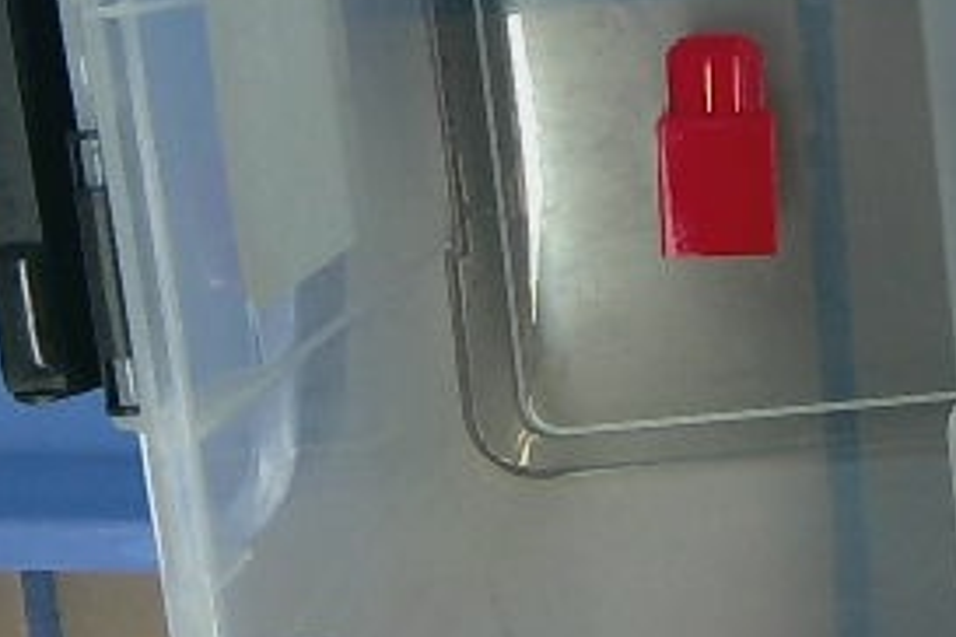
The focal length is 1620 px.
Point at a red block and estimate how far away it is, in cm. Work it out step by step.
Position in the image: (712, 138)
Endpoints: (717, 36), (717, 253)
Apparent span = 253 − 36 = 217 px
Actual span ≈ 5.7 cm
Depth = focal length × actual span / apparent span = 1620 × 5.7 / 217 = 42.6 cm
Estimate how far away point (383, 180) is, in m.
0.410
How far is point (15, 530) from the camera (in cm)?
46.0
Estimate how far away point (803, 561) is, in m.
0.473
